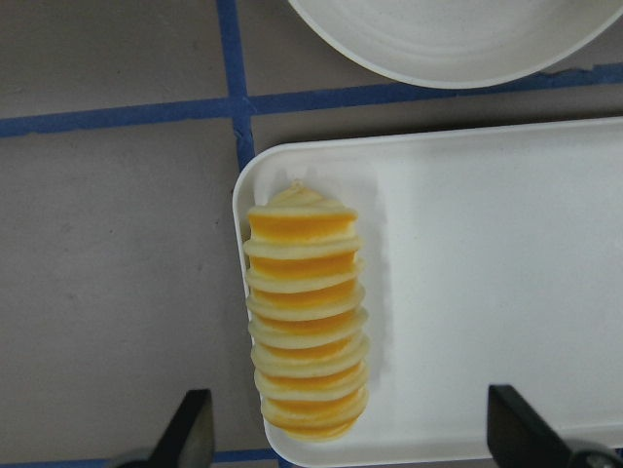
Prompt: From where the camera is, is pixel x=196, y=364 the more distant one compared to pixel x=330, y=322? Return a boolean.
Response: True

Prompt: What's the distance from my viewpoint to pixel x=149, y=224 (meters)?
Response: Around 0.268 m.

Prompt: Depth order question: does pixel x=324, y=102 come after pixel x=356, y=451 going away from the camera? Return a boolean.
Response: False

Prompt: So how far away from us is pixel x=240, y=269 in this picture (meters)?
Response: Close to 0.277 m.

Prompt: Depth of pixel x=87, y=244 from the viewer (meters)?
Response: Pixel x=87, y=244 sits about 0.272 m away.

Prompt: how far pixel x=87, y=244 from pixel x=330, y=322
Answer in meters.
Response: I get 0.154 m.

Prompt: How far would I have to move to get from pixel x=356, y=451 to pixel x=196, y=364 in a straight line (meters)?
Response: Around 0.128 m, point to point.

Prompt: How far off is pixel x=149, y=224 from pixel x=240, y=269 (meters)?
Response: Best guess: 0.060 m.

